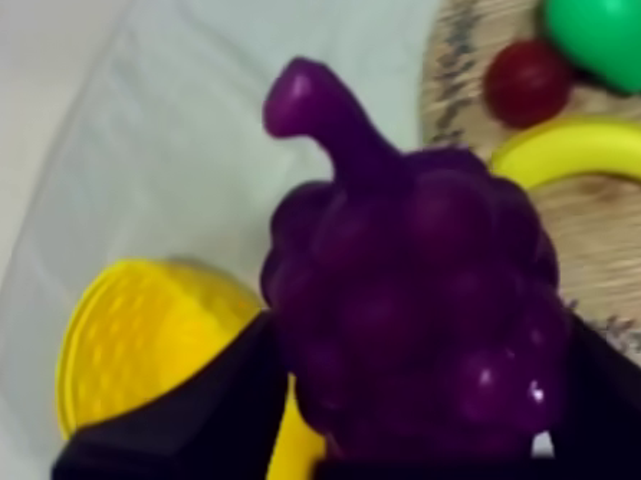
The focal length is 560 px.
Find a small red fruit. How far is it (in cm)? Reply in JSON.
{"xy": [528, 79], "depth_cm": 30.8}
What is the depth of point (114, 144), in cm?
43.7
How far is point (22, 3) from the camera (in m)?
0.33
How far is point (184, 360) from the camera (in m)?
0.43
